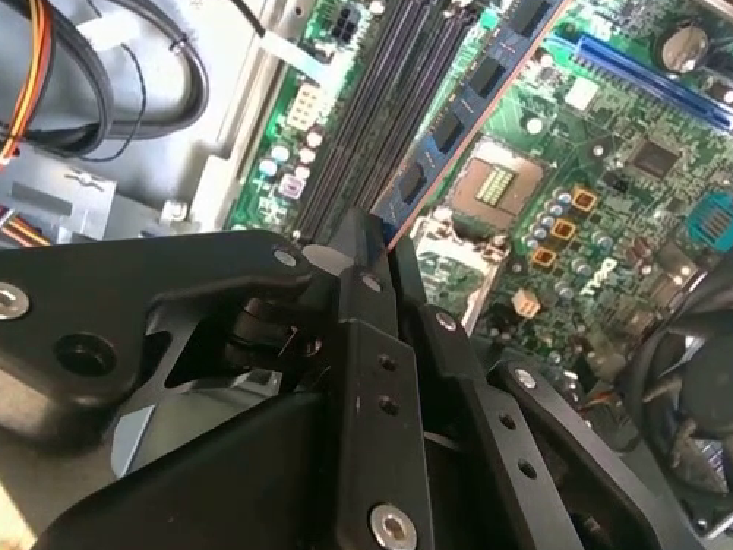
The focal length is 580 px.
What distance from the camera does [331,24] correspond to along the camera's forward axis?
0.26 metres

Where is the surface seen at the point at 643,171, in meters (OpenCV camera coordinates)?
(0.141, -0.053, 0.296)

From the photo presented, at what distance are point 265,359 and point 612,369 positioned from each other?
270mm

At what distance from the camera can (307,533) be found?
0.218 ft

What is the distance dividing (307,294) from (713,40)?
10.06 inches

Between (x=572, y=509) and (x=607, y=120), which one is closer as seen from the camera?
(x=572, y=509)

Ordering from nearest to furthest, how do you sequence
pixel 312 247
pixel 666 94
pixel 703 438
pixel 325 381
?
pixel 325 381 < pixel 312 247 < pixel 703 438 < pixel 666 94

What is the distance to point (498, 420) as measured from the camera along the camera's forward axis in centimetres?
9.1

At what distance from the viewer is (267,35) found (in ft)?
0.81

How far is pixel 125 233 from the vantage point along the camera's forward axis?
11.16 inches

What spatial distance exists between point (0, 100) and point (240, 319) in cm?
26.0

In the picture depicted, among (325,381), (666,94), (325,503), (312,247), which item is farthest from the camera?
(666,94)

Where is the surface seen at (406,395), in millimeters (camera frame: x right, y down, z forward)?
(6, 18, 87)

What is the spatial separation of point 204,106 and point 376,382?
234 mm

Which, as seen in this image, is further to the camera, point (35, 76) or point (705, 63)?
point (705, 63)

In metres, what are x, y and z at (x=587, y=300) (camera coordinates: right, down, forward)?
(0.127, 0.015, 0.336)

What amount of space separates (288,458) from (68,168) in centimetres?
21.8

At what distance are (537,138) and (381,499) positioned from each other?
9.99 inches

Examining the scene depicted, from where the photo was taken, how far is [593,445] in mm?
104

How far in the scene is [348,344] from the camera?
9.3 centimetres

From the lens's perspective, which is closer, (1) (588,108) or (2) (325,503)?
(2) (325,503)

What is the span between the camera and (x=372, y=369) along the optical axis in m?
0.09

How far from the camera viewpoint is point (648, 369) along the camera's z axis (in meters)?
0.29
